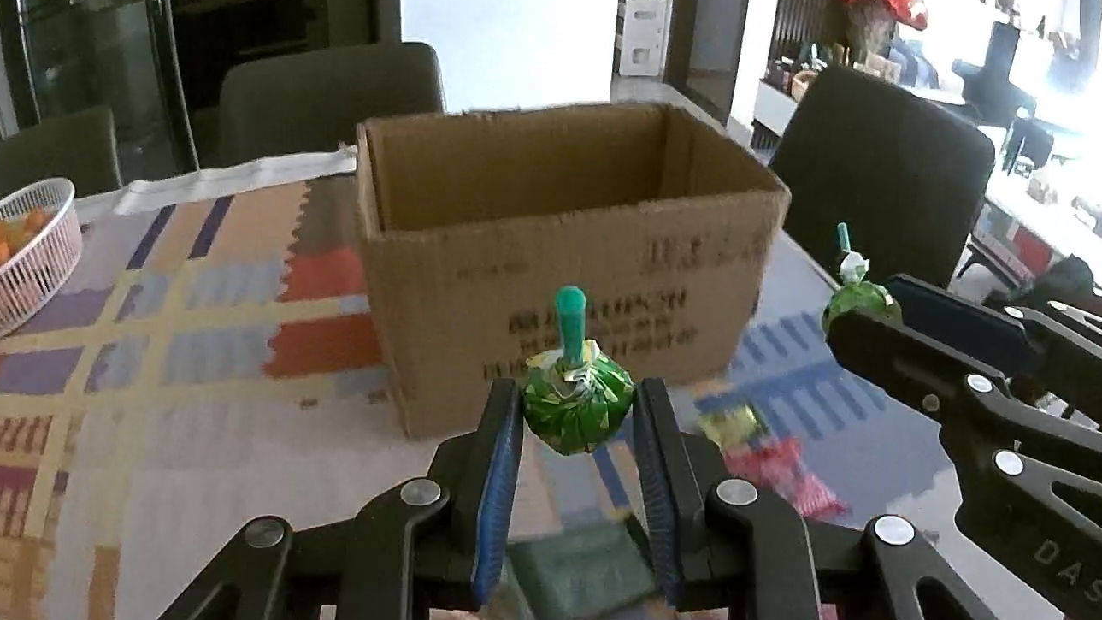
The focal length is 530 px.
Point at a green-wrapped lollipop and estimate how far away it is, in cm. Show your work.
Position in the image: (577, 407)
Edges: (523, 399), (604, 354)
Size in pixels = √((604 − 523)² + (399 − 354)²) = 93 px
Actual size ≈ 2.1 cm
Distance = focal length × actual size / size in pixels = 530 × 2.1 / 93 = 12.0 cm
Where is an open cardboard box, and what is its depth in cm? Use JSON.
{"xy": [567, 262], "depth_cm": 24.8}
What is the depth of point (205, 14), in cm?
233.6
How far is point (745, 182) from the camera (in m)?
0.315
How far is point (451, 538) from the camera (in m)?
0.072
